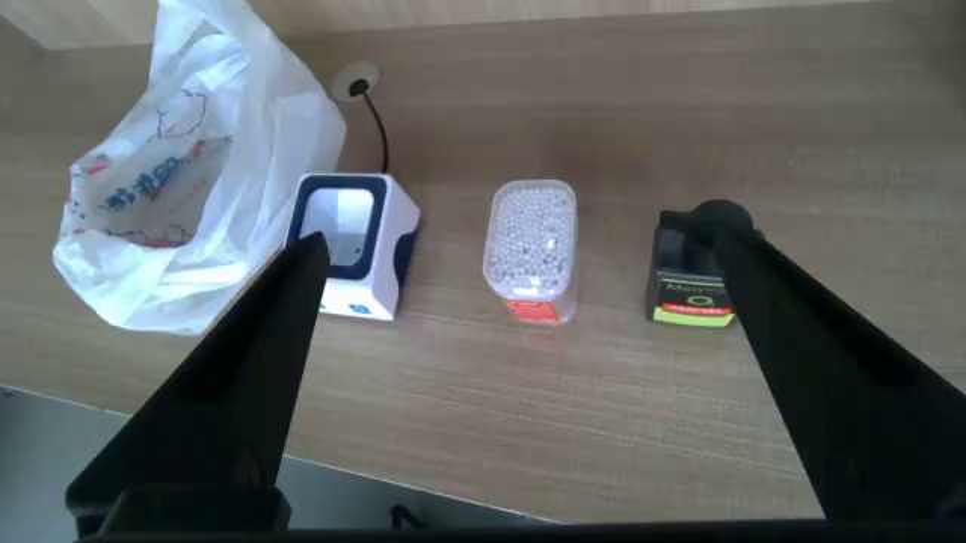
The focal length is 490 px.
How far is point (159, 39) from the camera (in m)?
0.505
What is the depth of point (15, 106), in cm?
71.6
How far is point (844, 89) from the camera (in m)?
0.439
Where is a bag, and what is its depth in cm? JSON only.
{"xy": [186, 183], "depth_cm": 55.9}
